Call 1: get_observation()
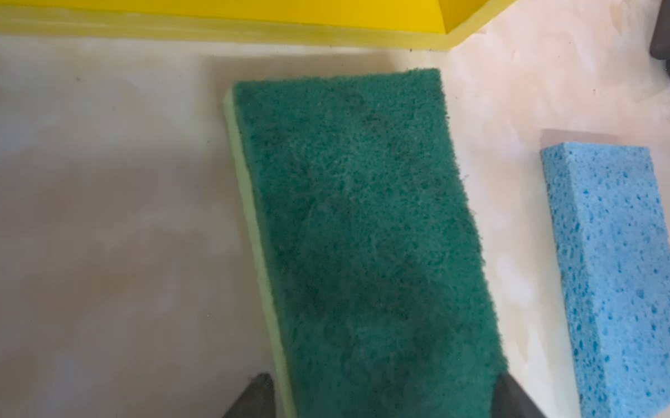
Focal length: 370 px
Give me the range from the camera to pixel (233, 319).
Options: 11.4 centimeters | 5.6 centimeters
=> 11.4 centimeters
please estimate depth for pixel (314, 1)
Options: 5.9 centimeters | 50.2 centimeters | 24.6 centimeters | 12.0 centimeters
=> 12.0 centimeters
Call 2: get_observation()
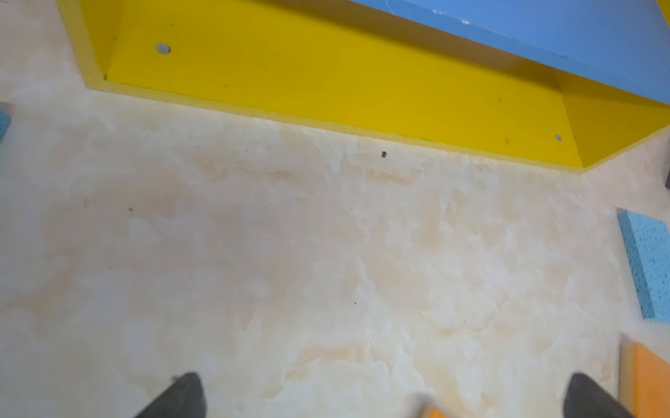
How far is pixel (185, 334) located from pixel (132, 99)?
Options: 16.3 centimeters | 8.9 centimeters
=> 16.3 centimeters
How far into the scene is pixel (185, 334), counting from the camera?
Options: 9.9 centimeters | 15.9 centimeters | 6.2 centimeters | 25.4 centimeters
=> 25.4 centimeters
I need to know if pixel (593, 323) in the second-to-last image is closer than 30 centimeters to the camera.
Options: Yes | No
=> Yes
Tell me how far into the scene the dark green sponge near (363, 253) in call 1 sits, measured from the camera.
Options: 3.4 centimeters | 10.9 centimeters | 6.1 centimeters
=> 10.9 centimeters
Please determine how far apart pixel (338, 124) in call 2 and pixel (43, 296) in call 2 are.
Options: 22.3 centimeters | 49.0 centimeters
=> 22.3 centimeters
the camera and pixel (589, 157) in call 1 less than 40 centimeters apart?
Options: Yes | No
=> Yes
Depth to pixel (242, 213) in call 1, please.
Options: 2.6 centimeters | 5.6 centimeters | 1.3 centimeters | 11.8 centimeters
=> 11.8 centimeters
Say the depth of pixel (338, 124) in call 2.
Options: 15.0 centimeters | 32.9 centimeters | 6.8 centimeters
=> 32.9 centimeters
